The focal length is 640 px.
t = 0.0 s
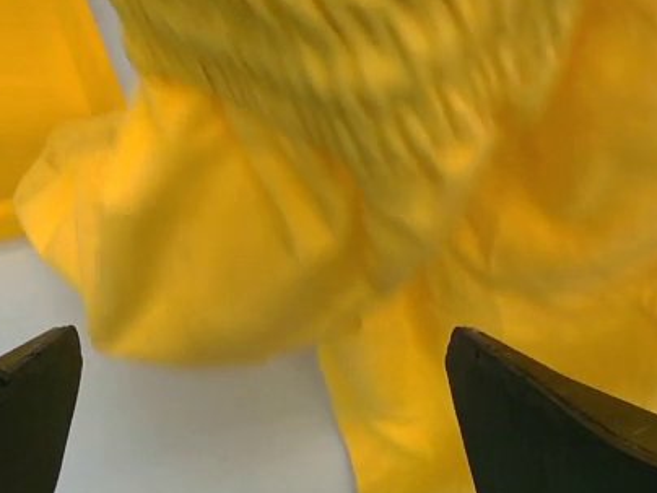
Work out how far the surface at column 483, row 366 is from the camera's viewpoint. about 132 millimetres
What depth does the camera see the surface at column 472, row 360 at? about 139 millimetres
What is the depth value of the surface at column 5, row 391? about 103 millimetres
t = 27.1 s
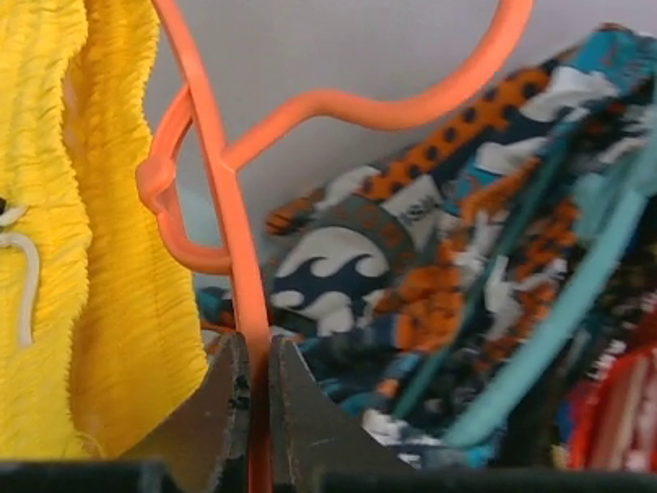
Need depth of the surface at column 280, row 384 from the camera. about 107 millimetres
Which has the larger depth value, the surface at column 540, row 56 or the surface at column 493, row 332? the surface at column 540, row 56
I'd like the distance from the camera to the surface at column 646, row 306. about 315 millimetres
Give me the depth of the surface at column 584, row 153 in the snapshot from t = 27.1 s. about 345 millimetres
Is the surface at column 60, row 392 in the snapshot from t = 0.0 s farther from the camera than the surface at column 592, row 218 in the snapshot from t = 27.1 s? no
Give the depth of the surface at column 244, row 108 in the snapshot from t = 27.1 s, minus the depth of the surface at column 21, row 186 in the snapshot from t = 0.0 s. 211 millimetres
